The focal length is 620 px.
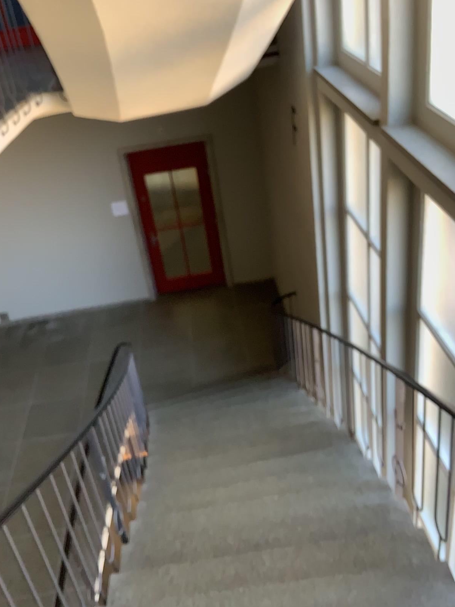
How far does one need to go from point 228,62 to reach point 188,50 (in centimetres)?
62

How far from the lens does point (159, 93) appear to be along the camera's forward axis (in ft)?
15.3

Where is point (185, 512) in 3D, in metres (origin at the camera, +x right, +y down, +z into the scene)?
(-0.26, 1.29, 3.88)

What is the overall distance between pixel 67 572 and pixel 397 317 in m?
2.44

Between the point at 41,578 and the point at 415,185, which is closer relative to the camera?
the point at 41,578

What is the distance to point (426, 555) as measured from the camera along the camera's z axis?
297 centimetres

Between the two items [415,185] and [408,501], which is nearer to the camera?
[415,185]

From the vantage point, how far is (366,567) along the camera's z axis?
9.73 ft

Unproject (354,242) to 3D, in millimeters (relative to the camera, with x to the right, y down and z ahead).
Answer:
(1016, -485, 4912)

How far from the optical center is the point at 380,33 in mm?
3138

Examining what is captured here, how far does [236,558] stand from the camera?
3213 mm

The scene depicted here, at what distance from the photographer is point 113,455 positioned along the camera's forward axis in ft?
11.6

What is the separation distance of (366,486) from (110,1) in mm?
3142

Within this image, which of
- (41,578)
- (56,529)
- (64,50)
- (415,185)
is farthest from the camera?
(64,50)

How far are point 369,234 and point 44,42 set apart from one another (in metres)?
2.53

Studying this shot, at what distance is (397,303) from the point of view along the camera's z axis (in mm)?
3953

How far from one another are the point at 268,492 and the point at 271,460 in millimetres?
592

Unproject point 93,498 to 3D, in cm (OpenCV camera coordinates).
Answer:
(-67, 98, 316)

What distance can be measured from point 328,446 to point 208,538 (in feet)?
5.20

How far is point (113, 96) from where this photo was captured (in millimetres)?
4529

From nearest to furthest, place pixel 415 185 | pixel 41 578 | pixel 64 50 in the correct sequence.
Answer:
pixel 41 578 < pixel 415 185 < pixel 64 50

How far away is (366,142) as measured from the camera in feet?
14.3
